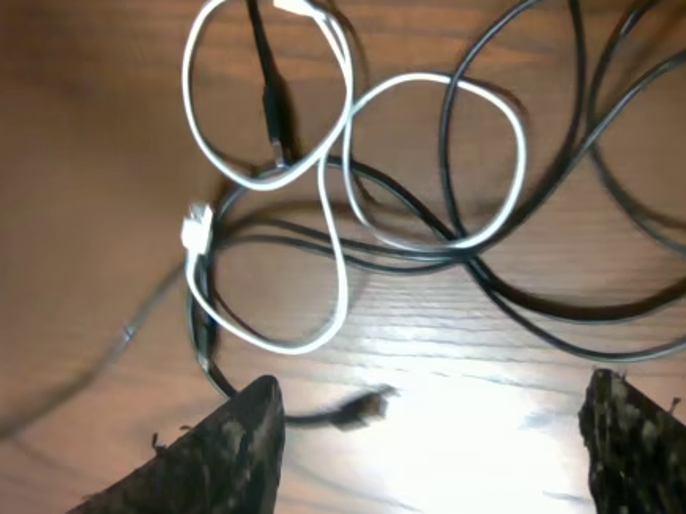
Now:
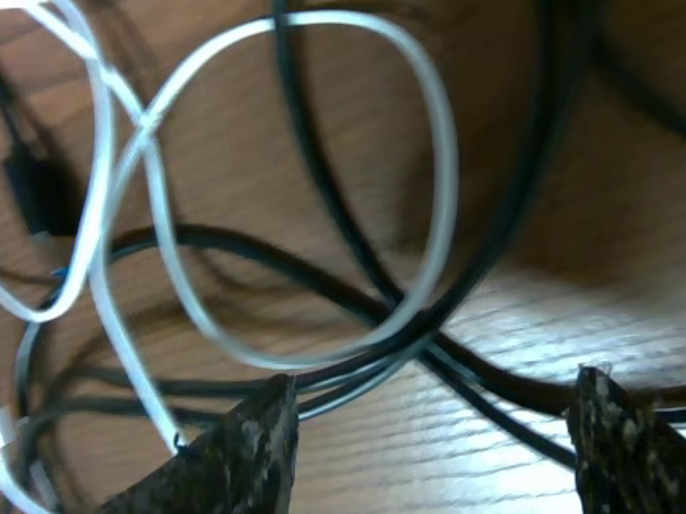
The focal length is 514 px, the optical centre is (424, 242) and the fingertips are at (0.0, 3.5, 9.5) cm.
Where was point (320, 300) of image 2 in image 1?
[421, 222]
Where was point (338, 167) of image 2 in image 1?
[452, 159]
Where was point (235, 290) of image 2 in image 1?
[373, 205]
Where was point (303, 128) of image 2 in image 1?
[443, 136]
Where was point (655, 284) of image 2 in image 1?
[582, 258]
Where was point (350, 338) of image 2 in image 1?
[431, 244]
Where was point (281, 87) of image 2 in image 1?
[437, 111]
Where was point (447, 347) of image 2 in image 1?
[478, 262]
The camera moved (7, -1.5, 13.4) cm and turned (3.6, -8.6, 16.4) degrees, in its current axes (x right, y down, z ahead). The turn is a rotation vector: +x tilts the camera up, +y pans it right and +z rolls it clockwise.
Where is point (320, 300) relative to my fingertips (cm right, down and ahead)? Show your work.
Match in image 1: (421, 222)
Lens distortion: small
Corrected for the turn = (421, 222) rotated by (-3.6, 8.6, -16.4) degrees = (497, 245)
Parallax in x = 497 - 320 = 177 px
Pixels from centre = 497 - 424 = 73 px
Depth = (focal length * move right - pixels from centre * move ahead) / parallax = (514 * 7 - 73 * 13.4) / 177 = (3598 - 978.2) / 177 = 2619.8 / 177 = 14.8 cm
Right of the camera = (x - centre x) * depth / focal length = (320 - 424) * 14.8 / 514 = -3.0 cm
Down from the camera = (y - centre y) * depth / focal length = (300 - 242) * 14.8 / 514 = 1.7 cm
Offset = (right, down, depth) - fingertips = (-3.0, 1.7, 14.8) - (0.0, 3.5, 9.5) = (-3.0, -1.8, 5.3) cm
Between the fingers? no
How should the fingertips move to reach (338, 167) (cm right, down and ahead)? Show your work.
Match in image 1: (452, 159)
Lens distortion: small
Corrected for the turn = (452, 159) rotated by (-3.6, 8.6, -16.4) degrees = (509, 175)
Parallax in x = 509 - 338 = 171 px
Pixels from centre = 509 - 424 = 85 px
Depth = (focal length * move right - pixels from centre * move ahead) / parallax = (514 * 7 - 85 * 13.4) / 171 = (3598 - 1139) / 171 = 2459 / 171 = 14.4 cm
Right of the camera = (x - centre x) * depth / focal length = (338 - 424) * 14.4 / 514 = -2.4 cm
Down from the camera = (y - centre y) * depth / focal length = (167 - 242) * 14.4 / 514 = -2.1 cm
Offset = (right, down, depth) - fingertips = (-2.4, -2.1, 14.4) - (0.0, 3.5, 9.5) = (-2.4, -5.6, 4.9) cm
Between the fingers? no
